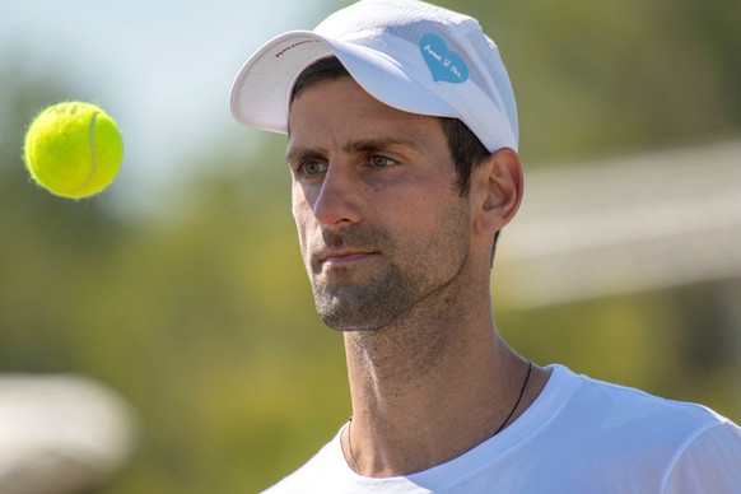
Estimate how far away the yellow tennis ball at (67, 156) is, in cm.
810.2
